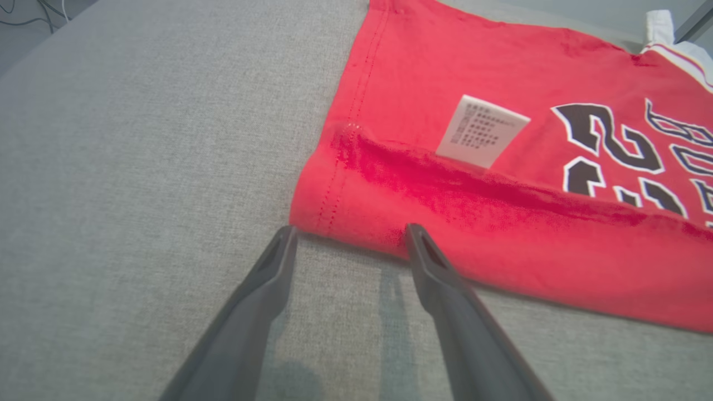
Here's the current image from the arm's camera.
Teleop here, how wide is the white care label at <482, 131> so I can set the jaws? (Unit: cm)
2.7cm

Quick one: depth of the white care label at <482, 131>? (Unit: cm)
11.1cm

